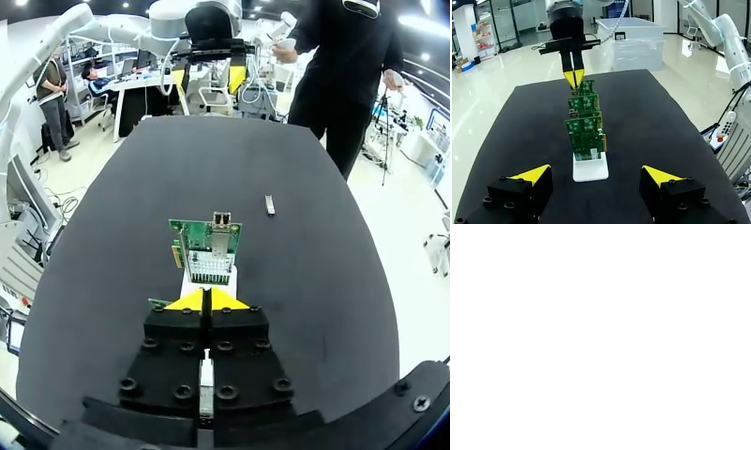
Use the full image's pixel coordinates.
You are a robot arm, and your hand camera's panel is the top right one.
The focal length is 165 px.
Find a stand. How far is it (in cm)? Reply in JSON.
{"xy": [590, 168], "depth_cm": 36.2}
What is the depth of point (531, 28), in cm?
483.3
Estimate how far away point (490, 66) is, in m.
3.981
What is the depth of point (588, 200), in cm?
30.1
